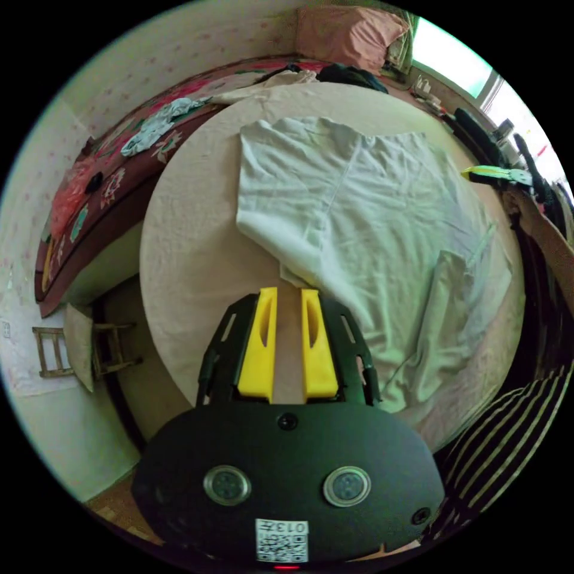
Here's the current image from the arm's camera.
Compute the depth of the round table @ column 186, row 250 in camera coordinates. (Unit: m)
0.174 meters
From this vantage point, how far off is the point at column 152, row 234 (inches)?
7.0 inches
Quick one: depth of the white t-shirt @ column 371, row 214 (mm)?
175 millimeters
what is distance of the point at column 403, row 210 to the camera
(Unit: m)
0.178 meters
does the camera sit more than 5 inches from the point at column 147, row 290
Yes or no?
yes
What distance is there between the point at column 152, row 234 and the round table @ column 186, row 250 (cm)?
7.5 centimeters
